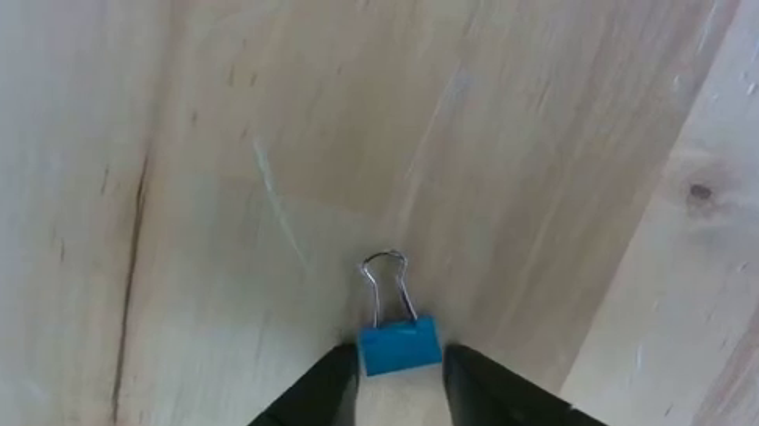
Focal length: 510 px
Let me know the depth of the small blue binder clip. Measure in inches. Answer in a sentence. The distance from the camera to the small blue binder clip is 3.9 in.
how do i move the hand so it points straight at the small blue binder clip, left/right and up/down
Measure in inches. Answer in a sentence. For the TCP to aim directly at the small blue binder clip, the required in-plane correction is 0.1 in to the left and 0.4 in up.
